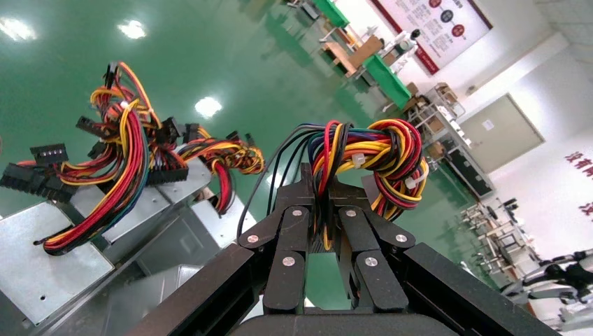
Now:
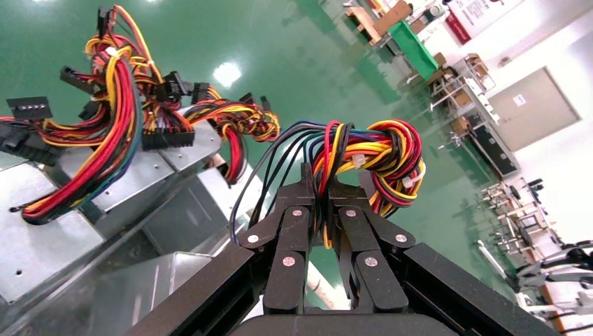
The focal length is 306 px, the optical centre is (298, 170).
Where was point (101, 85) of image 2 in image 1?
[110, 131]
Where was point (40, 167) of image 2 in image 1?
[57, 205]
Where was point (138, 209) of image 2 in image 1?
[137, 240]
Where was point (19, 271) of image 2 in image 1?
[43, 297]
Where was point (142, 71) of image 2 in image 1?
[142, 117]
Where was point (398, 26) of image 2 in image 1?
[371, 59]
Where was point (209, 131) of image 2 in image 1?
[200, 167]
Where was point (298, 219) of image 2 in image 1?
on the gripper
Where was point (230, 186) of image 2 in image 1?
[220, 216]
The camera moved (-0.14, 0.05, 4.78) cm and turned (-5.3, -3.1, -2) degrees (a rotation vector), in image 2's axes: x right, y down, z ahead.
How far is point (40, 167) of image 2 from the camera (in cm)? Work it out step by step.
Match in image 1: (57, 205)
Lens distortion: small
With the camera's turn undone = (57, 205) rotated by (5.3, 3.1, 2) degrees = (83, 168)
Parallax in x = 83 - 40 = 43 px
Pixels from centre = 83 - 298 = -215 px
Depth = (focal length * move right - pixels from centre * move ahead) / parallax = (306 * (-0.14) - (-215) * 4.78) / 43 = (-42.84 - (-1027.7)) / 43 = 984.86 / 43 = 22.9 cm
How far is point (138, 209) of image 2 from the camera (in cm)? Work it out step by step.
Match in image 1: (137, 240)
Lens distortion: small
With the camera's turn undone = (137, 240) rotated by (5.3, 3.1, 2) degrees = (158, 204)
Parallax in x = 158 - 138 = 20 px
Pixels from centre = 158 - 298 = -140 px
Depth = (focal length * move right - pixels from centre * move ahead) / parallax = (306 * (-0.14) - (-140) * 4.78) / 20 = (-42.84 - (-669.2)) / 20 = 626.36 / 20 = 31.3 cm
